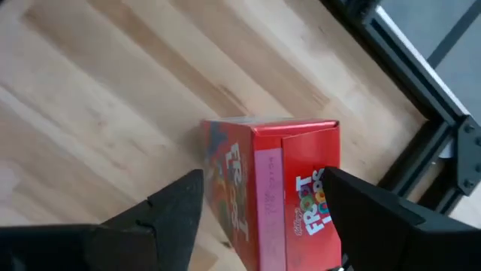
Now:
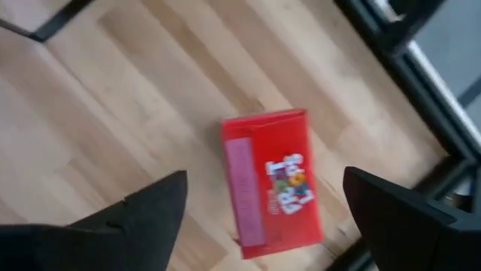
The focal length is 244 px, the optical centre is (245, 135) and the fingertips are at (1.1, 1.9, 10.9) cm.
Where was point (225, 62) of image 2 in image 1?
[184, 51]
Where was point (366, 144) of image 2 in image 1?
[346, 119]
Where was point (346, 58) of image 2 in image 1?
[312, 31]
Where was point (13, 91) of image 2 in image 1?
out of view
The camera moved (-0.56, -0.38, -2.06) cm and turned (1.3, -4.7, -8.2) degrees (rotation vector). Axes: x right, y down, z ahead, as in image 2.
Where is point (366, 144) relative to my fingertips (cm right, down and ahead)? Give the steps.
Match in image 1: (346, 119)
Lens distortion: small
Corrected for the turn = (346, 119) rotated by (-1.3, 4.7, 8.2) degrees = (371, 141)
Shift in x = 371 - 366 = 5 px, too small to triangulate
Depth ≈ 25.1 cm
Right of the camera = (x - centre x) · depth / focal length = (366 - 245) · 25.1 / 244 = 12.4 cm
Down from the camera = (y - centre y) · depth / focal length = (144 - 135) · 25.1 / 244 = 0.9 cm
From the fingertips = (right, down, depth) - fingertips = (12.4, 0.9, 25.1) - (1.1, 1.9, 10.9) = (11.3, -1.0, 14.2) cm
Between the fingers? no
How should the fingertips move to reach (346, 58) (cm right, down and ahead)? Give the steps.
Match in image 1: (312, 31)
Lens distortion: small
Corrected for the turn = (312, 31) rotated by (-1.3, 4.7, 8.2) degrees = (348, 47)
Shift in y = 47 - 58 = -11 px
Pixels from centre = 47 - 135 = -88 px
Depth = (focal length · move down - pixels from centre · move ahead) / shift = (244 · (-0.38) - (-88) · (-2.06)) / (-11) = (-92.72 - 181.28) / (-11) = -274 / (-11) = 24.9 cm
Right of the camera = (x - centre x) · depth / focal length = (346 - 245) · 24.9 / 244 = 10.3 cm
Down from the camera = (y - centre y) · depth / focal length = (58 - 135) · 24.9 / 244 = -7.9 cm
From the fingertips = (right, down, depth) - fingertips = (10.3, -7.9, 24.9) - (1.1, 1.9, 10.9) = (9.2, -9.8, 14.0) cm
Between the fingers? no
